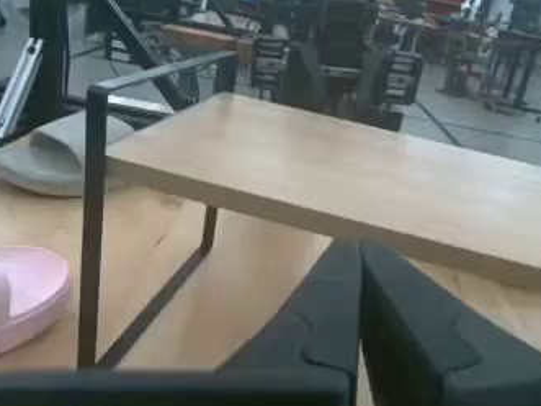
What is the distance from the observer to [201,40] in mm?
1892

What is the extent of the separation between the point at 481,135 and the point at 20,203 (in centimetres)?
408.8

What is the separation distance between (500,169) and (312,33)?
257mm

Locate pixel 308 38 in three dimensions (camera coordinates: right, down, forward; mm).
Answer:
(39, -167, 535)

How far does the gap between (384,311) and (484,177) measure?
287 mm

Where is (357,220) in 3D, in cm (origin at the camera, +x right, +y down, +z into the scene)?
(4.0, 0.8, 24.1)

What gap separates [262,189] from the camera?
0.842ft

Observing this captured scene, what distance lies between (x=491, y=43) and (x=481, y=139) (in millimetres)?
742

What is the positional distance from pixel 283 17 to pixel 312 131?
22.6cm

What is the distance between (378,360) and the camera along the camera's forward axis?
83mm

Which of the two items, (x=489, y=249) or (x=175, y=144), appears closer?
(x=489, y=249)

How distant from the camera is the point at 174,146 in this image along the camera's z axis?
0.956ft

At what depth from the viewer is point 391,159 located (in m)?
0.338

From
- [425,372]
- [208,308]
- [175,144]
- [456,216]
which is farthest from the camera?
[208,308]

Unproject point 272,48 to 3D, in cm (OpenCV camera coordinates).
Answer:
(0.2, -16.1, 54.9)

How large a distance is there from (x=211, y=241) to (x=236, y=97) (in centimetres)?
14.4

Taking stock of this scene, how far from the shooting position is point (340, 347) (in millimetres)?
64

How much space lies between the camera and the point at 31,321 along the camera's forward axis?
34.2 centimetres

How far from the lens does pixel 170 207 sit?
563 millimetres

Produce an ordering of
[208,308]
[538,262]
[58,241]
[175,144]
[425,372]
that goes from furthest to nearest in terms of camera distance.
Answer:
[58,241], [208,308], [175,144], [538,262], [425,372]

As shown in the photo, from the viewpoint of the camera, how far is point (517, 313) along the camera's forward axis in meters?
0.474

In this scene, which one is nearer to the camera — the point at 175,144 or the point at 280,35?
the point at 175,144

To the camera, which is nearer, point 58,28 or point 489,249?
point 489,249
